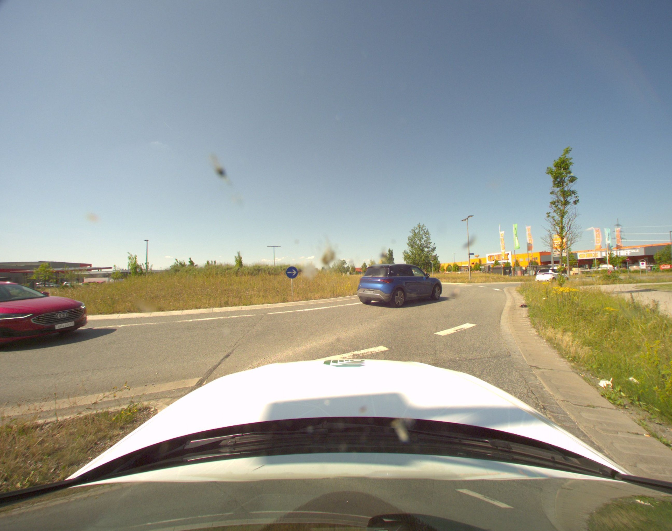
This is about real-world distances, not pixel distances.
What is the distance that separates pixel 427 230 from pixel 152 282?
152ft

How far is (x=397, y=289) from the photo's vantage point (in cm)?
940

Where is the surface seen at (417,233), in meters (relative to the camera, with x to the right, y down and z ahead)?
(15.76, -6.07, 51.59)

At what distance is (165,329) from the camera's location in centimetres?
664

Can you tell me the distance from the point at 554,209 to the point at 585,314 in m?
7.07

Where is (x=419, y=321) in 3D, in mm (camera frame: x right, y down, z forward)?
(2141, 1533, 6835)

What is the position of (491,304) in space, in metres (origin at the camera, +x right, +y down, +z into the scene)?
(5.51, 1.47, 9.18)

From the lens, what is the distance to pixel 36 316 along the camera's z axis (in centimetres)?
593

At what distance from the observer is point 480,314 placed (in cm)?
733

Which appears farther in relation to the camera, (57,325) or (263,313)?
(263,313)

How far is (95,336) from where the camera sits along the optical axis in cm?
613

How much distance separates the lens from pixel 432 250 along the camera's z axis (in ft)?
160

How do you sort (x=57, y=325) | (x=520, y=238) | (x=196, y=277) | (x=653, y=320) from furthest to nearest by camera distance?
(x=520, y=238) → (x=196, y=277) → (x=57, y=325) → (x=653, y=320)

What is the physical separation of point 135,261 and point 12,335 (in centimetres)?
5077

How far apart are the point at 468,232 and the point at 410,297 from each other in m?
21.1

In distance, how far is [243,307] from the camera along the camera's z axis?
9764 mm

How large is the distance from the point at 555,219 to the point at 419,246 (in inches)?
1607

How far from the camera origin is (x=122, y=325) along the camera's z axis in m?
7.41

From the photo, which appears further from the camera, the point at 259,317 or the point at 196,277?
the point at 196,277

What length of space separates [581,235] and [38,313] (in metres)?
18.2

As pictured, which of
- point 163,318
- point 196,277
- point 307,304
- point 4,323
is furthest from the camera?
point 196,277

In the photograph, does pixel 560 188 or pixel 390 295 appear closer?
pixel 390 295

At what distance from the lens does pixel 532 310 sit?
733cm
